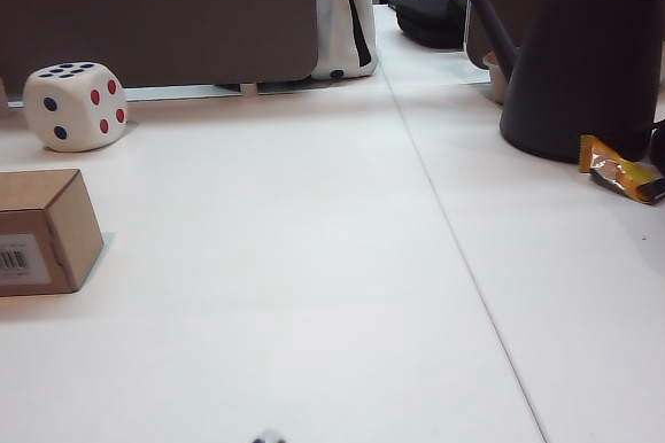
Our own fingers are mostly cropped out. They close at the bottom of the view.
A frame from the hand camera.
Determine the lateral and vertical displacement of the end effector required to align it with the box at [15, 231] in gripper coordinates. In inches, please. left 7.6 / down 3.7
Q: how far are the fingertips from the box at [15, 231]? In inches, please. 12.4
